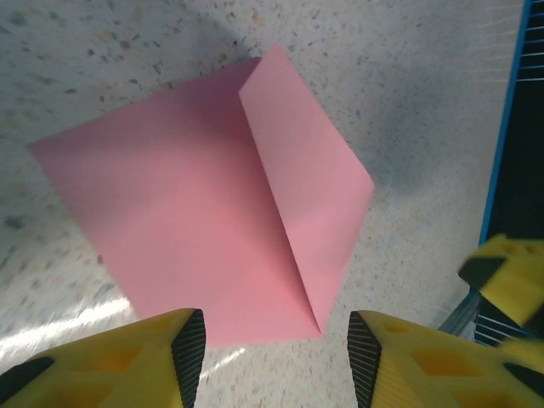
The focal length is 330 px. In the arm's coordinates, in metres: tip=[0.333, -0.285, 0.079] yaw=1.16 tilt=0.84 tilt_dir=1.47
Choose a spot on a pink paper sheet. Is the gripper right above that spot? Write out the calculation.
Pink paper sheet: at (222, 214)
Spot straight below the gripper: (162, 259)
Offset right in the image ≈ 0.031 m
Offset up in the image ≈ 0.014 m
Image right, in the arm's axes = (cos(yaw), sin(yaw)) = (cos(1.16), sin(1.16)) = (0.399, 0.917)
Image up, in the arm's axes = (-sin(yaw), cos(yaw)) = (-0.917, 0.399)
Move = offset right · image right + offset up · image up = 0.031 · (0.399, 0.917) + 0.014 · (-0.917, 0.399) = (0.000, 0.034) m
Goal = tip + move = (0.333, -0.285) + (0.000, 0.034) = (0.333, -0.251) m
Length of the move = √(0.000² + 0.034²) = 0.034 m
Lined up (within 0.02 m)? 0.034 ≥ 0.02, so no
